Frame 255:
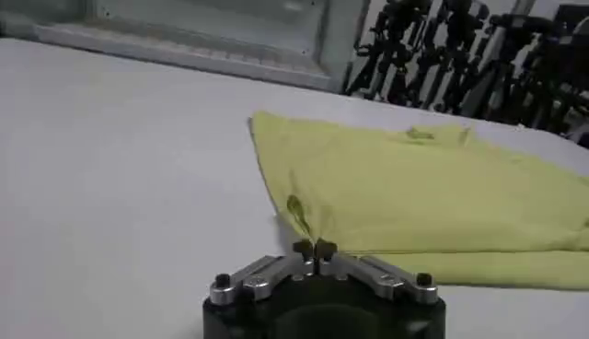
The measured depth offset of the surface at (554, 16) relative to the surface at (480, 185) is 127.1 cm.
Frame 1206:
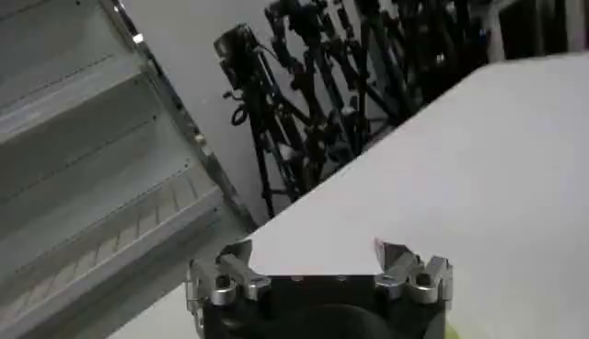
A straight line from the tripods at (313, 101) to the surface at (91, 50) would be 73.4 cm long.
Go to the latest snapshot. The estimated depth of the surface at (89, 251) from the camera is 82.2 cm.
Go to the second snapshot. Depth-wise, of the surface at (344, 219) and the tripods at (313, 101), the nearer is the surface at (344, 219).
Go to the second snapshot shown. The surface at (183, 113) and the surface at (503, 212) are 58.0 cm apart.
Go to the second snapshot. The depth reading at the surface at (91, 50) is 96.9 cm.
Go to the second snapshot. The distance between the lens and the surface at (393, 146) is 43.0 cm.
